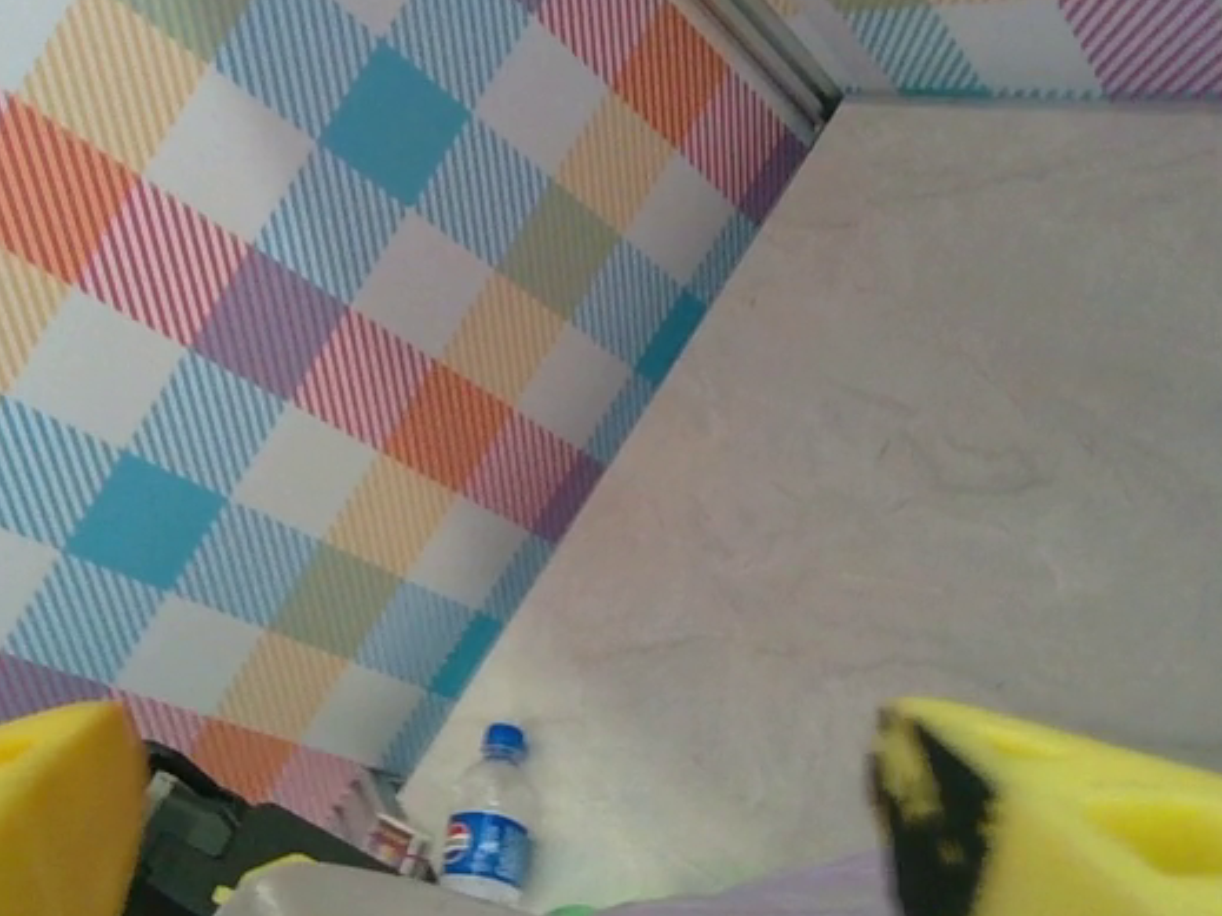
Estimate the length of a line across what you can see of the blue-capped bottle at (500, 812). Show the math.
Real size ≈ 6.0 cm
Endpoints: (454, 807), (534, 817)
Apparent size = √((534 − 454)² + (817 − 807)²) = 81 px
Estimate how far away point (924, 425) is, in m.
0.58
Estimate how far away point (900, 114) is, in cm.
72.1
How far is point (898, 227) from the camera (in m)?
0.67
